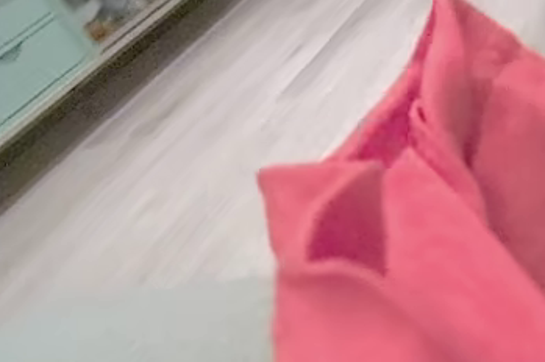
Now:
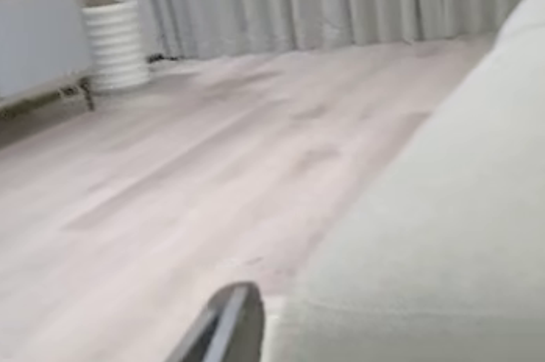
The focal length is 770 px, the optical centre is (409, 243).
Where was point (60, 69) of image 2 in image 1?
out of view
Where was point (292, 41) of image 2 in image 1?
out of view
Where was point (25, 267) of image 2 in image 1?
[254, 145]
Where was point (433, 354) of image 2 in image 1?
out of view
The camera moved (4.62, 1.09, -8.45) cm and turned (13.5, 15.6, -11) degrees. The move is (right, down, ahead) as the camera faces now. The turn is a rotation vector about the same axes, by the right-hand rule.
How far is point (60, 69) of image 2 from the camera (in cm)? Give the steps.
In image 1: out of view, so can't triangulate
Estimated depth ≈ 276.6 cm
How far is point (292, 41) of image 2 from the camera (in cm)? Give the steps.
In image 1: out of view, so can't triangulate
Estimated depth ≈ 376.8 cm
